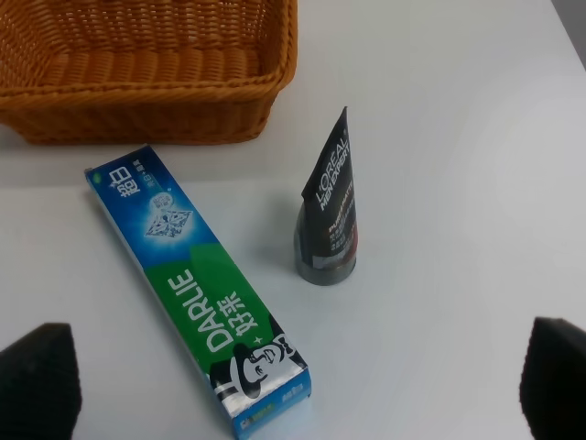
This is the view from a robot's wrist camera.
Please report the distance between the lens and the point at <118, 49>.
~0.580 m
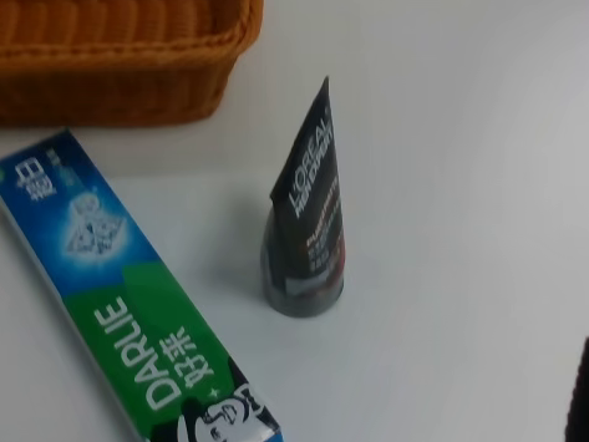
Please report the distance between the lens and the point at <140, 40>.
~0.552 m
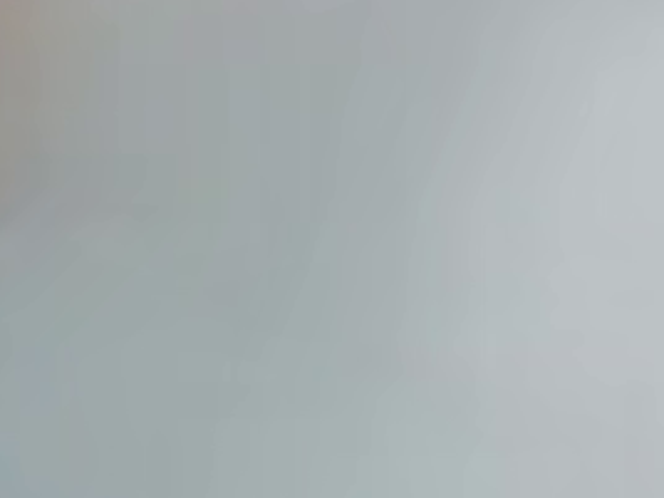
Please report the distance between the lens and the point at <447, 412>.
~0.457 m
